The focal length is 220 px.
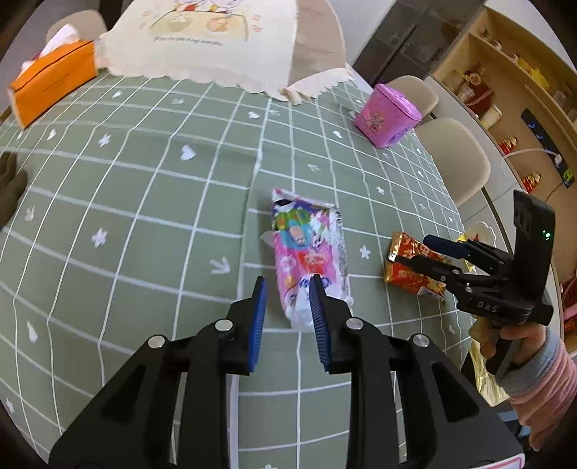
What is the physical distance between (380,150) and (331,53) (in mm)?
315

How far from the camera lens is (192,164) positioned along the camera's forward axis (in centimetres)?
18.3

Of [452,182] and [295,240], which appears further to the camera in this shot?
[452,182]

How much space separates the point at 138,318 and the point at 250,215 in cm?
11.9

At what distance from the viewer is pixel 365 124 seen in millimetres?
321

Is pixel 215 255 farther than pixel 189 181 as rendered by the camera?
No

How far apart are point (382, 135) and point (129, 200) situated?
0.348 meters

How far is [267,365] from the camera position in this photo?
0.427ft

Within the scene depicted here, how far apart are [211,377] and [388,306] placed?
0.188 metres

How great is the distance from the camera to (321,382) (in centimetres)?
13.5

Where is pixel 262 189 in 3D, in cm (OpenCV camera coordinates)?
(-2.1, -3.7, 19.8)

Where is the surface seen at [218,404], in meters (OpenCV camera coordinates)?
(-0.017, 0.045, 0.041)

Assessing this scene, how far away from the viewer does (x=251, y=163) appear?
0.681 feet

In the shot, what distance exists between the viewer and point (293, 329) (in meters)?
0.149

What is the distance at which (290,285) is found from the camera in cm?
15.0

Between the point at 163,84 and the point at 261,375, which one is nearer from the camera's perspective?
the point at 261,375

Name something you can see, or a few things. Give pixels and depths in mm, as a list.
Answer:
- pink-and-white wrapper (310,260): 165 mm
- green checked tablecloth (144,217): 145 mm

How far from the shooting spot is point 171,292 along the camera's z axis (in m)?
0.130
